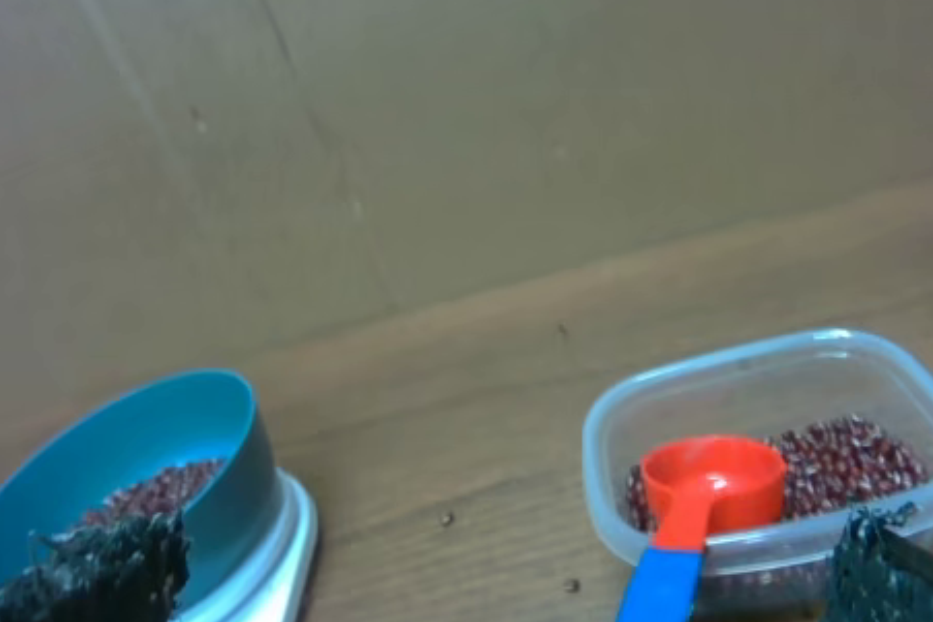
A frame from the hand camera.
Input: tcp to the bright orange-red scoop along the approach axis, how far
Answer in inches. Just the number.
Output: 7.7
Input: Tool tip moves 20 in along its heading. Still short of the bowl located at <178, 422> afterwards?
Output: No
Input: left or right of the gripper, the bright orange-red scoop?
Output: right
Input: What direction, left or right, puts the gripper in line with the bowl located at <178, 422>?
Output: left
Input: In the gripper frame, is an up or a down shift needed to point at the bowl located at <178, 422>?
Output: down
